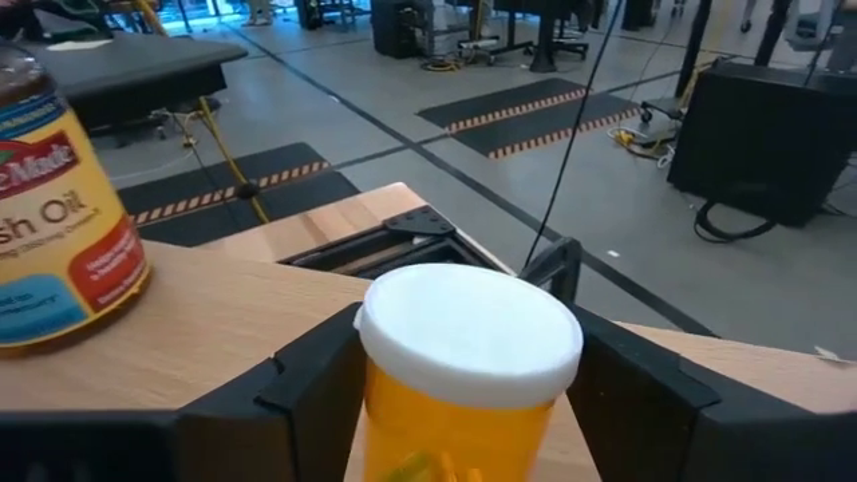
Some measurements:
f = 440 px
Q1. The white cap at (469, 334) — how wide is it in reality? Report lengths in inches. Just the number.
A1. 1.6

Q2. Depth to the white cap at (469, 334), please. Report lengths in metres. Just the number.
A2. 0.080

